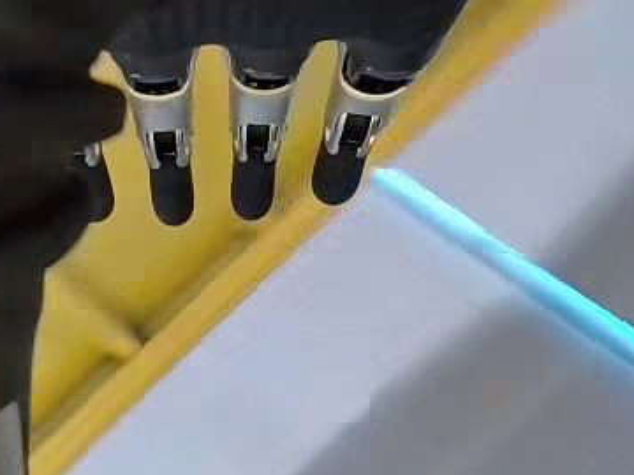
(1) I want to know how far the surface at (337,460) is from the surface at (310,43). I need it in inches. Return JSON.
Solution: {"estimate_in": 21.9}
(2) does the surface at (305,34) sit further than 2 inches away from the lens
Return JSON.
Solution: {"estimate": true}
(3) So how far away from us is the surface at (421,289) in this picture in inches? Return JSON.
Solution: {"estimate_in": 26.4}
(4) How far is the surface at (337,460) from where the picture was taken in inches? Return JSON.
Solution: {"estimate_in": 22.7}
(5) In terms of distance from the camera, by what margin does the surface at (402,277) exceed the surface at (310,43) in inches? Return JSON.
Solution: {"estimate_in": 23.4}
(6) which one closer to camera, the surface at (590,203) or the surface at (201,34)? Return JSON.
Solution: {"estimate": "surface at (201,34)"}
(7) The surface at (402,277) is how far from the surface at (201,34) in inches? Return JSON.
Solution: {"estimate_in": 24.3}
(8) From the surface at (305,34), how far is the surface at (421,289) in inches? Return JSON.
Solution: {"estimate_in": 23.8}
